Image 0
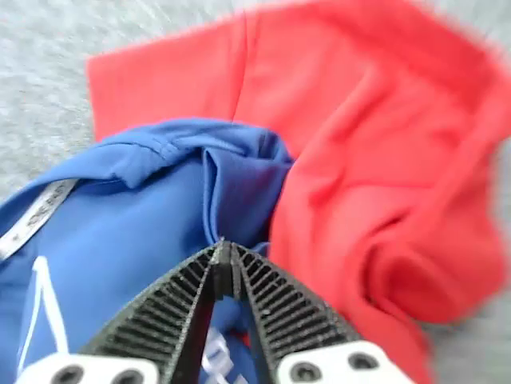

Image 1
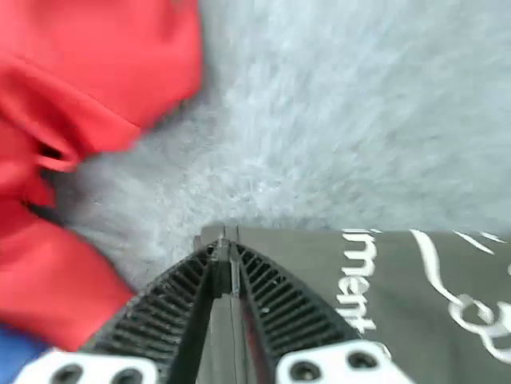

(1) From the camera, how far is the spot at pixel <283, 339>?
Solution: Around 8 cm
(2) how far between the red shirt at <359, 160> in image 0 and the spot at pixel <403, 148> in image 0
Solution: Around 3 cm
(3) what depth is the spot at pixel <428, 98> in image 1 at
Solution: Around 19 cm
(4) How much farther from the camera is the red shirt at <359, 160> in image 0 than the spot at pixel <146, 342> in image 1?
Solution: 13 cm
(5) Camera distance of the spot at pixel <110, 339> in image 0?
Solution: Around 8 cm
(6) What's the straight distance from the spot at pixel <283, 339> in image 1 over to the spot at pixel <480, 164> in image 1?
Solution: Around 17 cm
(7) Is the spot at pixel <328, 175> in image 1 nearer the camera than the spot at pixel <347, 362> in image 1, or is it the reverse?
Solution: The spot at pixel <347, 362> in image 1
